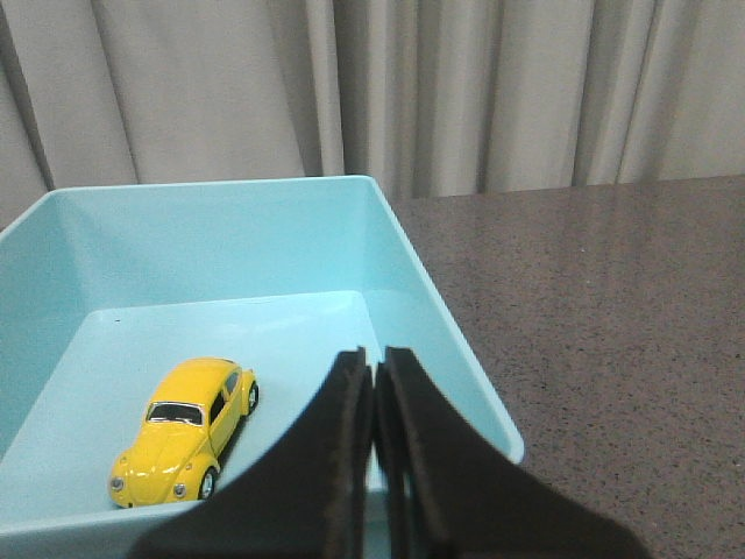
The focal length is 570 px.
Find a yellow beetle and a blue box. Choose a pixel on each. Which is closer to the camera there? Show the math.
Yellow beetle: at (198, 404), depth ≈ 29.3 cm
Blue box: at (128, 282), depth ≈ 44.4 cm
Depths: 29.3 < 44.4
Closer: yellow beetle
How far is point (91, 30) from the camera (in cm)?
55.6
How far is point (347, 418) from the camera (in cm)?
8.9
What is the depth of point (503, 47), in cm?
70.2
